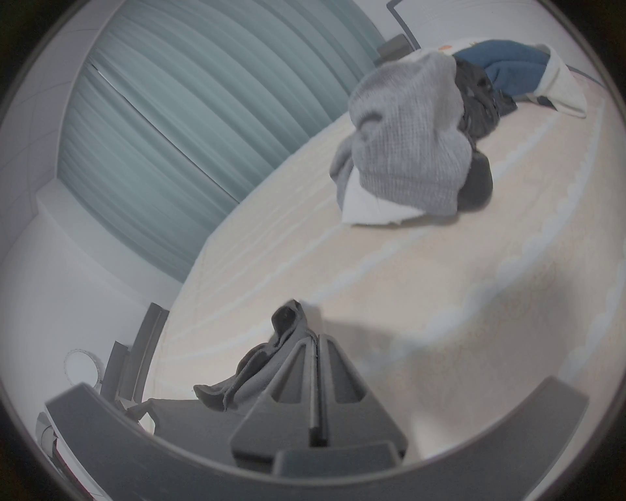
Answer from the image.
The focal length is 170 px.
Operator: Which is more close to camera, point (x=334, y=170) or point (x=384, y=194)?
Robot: Point (x=384, y=194)
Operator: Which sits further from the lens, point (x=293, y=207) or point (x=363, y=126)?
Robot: Point (x=293, y=207)
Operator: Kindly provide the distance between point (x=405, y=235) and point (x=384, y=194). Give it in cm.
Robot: 4.6 cm
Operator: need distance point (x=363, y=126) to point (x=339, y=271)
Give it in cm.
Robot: 15.1 cm
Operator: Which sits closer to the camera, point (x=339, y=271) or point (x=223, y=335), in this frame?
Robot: Point (x=339, y=271)
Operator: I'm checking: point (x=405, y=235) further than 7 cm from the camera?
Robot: Yes
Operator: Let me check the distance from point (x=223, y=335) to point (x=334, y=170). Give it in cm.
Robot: 33.3 cm
